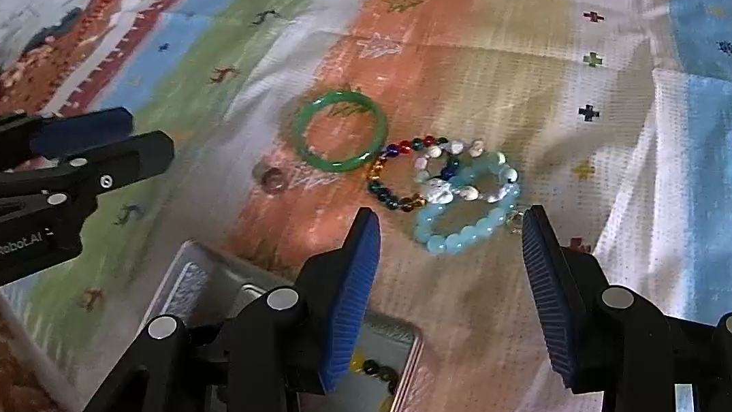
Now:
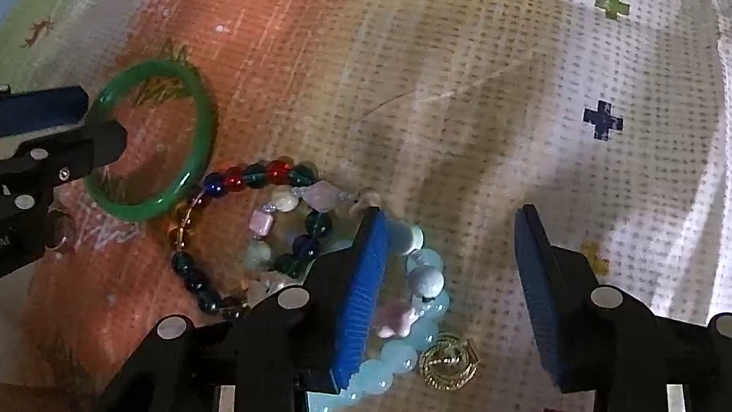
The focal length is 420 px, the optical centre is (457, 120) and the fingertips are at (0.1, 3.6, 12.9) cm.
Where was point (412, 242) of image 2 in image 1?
[499, 160]
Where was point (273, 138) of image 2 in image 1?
[423, 128]
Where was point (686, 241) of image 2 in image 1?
[635, 162]
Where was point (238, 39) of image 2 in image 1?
[393, 83]
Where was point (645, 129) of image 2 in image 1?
[611, 115]
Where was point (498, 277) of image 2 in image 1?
[542, 178]
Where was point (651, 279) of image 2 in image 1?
[618, 179]
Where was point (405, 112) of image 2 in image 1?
[492, 113]
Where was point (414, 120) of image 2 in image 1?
[496, 116]
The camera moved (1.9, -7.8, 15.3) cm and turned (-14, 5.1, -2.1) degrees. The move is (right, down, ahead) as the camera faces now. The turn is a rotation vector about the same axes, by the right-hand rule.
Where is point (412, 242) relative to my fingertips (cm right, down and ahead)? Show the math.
In image 1: (499, 160)
Lens distortion: small
With the camera's turn undone = (499, 160) rotated by (14, -5.1, 2.1) degrees = (462, 58)
Shift in y = 58 - 242 = -184 px
Pixels from centre = 58 - 120 = -62 px
Depth = (focal length × move down - pixels from centre × move ahead) / shift = (420 × (-7.8) - (-62) × 15.3) / (-184) = (-3276 - (-948.6)) / (-184) = -2327.4 / (-184) = 12.6 cm
Right of the camera = (x - centre x) × depth / focal length = (412 - 457) × 12.6 / 420 = -1.4 cm
Down from the camera = (y - centre y) × depth / focal length = (242 - 120) × 12.6 / 420 = 3.7 cm
From the fingertips = (right, down, depth) - fingertips = (-1.4, 3.7, 12.6) - (0.1, 3.6, 12.9) = (-1.5, 0.1, -0.3) cm
Between the fingers? yes
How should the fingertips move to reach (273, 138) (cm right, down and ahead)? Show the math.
In image 1: (423, 128)
Lens distortion: small
With the camera's turn undone = (423, 128) rotated by (14, -5.1, 2.1) degrees = (385, 21)
Shift in y = 21 - 138 = -117 px
Pixels from centre = 21 - 120 = -99 px
Depth = (focal length × move down - pixels from centre × move ahead) / shift = (420 × (-7.8) - (-99) × 15.3) / (-117) = (-3276 - (-1514.7)) / (-117) = -1761.3 / (-117) = 15.1 cm
Right of the camera ≈ -7.1 cm
Down from the camera ≈ 0.7 cm
From the fingertips = (right, down, depth) - fingertips = (-7.1, 0.7, 15.1) - (0.1, 3.6, 12.9) = (-7.2, -2.9, 2.2) cm
Between the fingers? no
